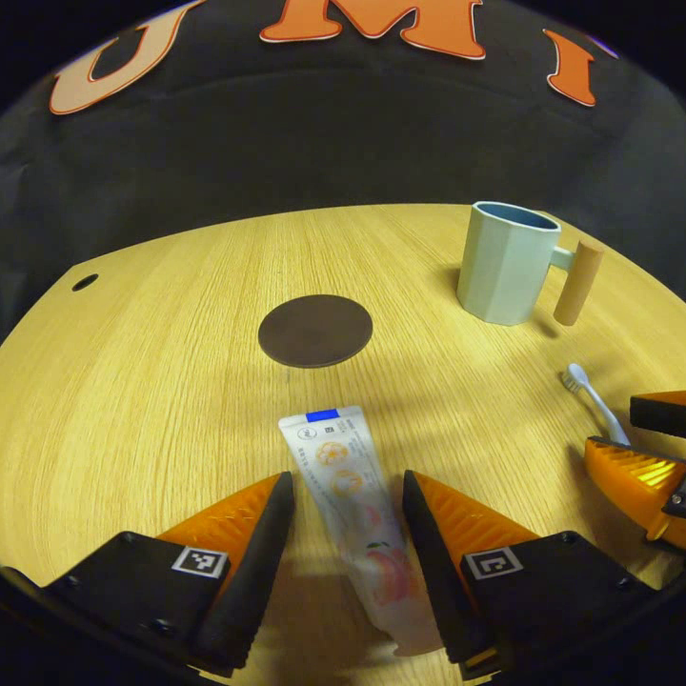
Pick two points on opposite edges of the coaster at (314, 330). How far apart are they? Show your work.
Real size ≈ 8.9 cm
Edges: (258, 331), (373, 331)
Apparent size = 373 − 258 = 115 px
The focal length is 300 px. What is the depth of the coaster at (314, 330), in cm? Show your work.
Distance from the camera = focal length × real size ÷ apparent size = 300 × 8.9 ÷ 115 = 23.2 cm
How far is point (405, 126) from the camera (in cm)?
36.0
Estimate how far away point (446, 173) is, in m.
0.441
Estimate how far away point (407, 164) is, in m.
0.422
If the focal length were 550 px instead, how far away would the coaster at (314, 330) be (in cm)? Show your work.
Distance from the camera = focal length × real size ÷ apparent size = 550 × 8.9 ÷ 115 = 42.6 cm
